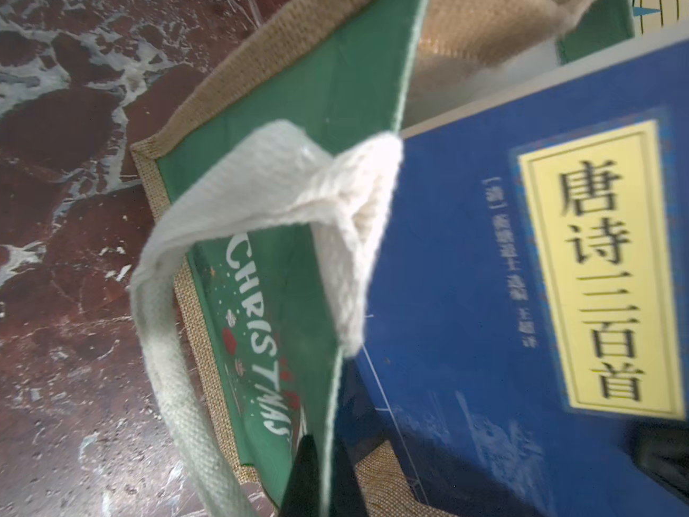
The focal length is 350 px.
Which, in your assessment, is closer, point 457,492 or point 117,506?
point 457,492

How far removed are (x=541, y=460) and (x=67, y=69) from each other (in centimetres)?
33.5

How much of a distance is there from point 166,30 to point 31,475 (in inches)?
11.66

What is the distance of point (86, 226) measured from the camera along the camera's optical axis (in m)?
0.223

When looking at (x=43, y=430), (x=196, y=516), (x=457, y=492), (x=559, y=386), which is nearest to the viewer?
(x=559, y=386)

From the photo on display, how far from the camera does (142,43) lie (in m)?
0.249

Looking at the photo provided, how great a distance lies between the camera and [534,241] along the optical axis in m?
0.119

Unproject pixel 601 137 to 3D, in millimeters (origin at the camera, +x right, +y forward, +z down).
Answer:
(69, 100, -31)

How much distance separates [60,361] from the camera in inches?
8.38

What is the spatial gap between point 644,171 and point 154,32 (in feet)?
1.004

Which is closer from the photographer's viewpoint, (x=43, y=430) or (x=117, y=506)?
(x=43, y=430)

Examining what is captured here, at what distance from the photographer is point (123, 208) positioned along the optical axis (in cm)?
23.7

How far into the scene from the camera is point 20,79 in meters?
0.204

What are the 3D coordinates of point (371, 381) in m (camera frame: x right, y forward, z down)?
(0.013, 0.182, 0.058)

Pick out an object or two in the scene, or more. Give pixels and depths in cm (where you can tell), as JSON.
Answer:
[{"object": "white handle", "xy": [254, 195]}, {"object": "navy book", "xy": [501, 316], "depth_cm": 13.5}]

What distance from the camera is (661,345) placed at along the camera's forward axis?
118 millimetres

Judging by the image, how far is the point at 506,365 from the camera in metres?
0.143

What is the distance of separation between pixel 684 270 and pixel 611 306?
0.020 m
